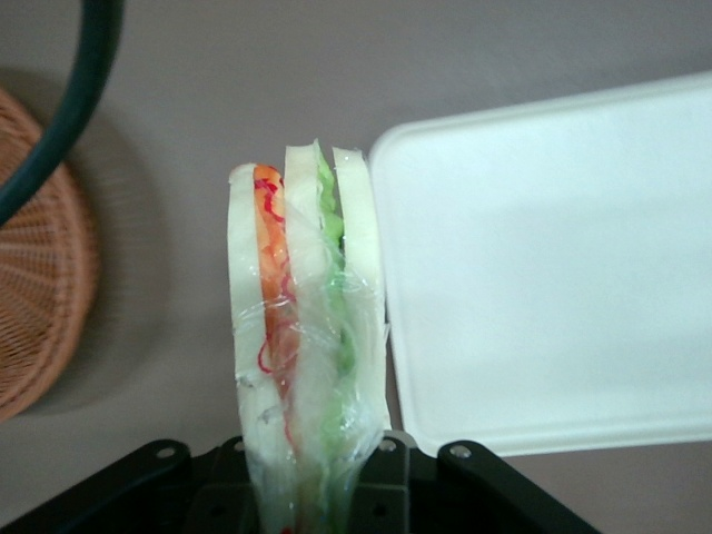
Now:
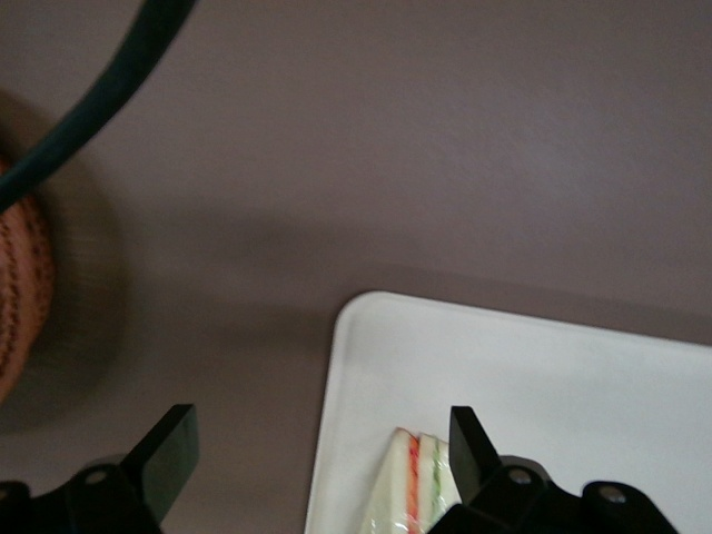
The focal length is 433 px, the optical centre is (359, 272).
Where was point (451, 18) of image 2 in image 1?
out of view
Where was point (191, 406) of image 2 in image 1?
on the gripper
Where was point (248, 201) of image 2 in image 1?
[252, 91]
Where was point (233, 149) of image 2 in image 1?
[225, 46]
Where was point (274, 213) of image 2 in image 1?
[279, 93]
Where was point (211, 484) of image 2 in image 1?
hidden
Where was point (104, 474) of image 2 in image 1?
on the gripper
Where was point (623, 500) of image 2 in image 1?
on the gripper
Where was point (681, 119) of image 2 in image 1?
out of view
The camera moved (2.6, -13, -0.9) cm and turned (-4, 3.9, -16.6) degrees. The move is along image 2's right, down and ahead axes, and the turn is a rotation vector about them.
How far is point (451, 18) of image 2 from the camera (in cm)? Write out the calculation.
Match in image 1: out of view, so can't triangulate
Depth by eye: about 29.0 cm
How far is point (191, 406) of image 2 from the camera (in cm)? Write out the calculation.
Match in image 1: it moves with the camera, so can't triangulate
Depth by eye: about 14.6 cm
